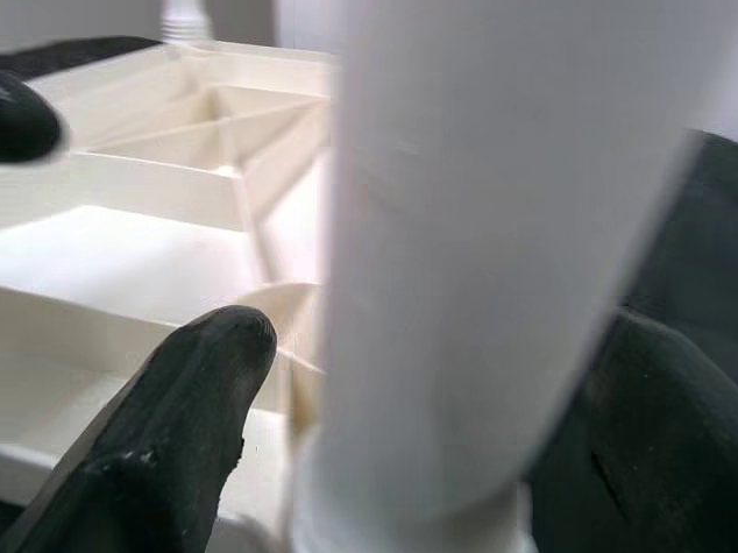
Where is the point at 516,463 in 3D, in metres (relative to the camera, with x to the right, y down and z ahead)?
(0.024, 0.030, 0.076)

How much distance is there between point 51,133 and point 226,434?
0.081 metres

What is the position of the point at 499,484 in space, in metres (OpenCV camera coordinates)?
(0.021, 0.033, 0.076)

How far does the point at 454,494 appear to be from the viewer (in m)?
0.073

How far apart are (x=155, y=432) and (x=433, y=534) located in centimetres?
4.7

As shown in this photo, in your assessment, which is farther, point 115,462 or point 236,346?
point 236,346

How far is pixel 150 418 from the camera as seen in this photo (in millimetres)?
61

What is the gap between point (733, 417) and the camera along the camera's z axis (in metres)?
0.061

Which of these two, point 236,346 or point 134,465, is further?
point 236,346

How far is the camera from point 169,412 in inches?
2.44

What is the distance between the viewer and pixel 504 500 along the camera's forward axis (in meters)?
0.078

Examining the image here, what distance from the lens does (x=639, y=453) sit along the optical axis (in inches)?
2.89

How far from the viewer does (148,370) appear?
0.222ft

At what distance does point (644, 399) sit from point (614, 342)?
10 mm

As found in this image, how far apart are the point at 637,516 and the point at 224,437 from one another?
63 mm

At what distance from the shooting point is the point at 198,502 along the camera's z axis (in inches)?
2.61

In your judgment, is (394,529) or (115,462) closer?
(115,462)

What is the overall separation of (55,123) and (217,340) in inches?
2.80

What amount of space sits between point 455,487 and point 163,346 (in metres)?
0.050

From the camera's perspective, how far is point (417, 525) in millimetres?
77

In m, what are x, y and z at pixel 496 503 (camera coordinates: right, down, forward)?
(0.021, 0.037, 0.077)
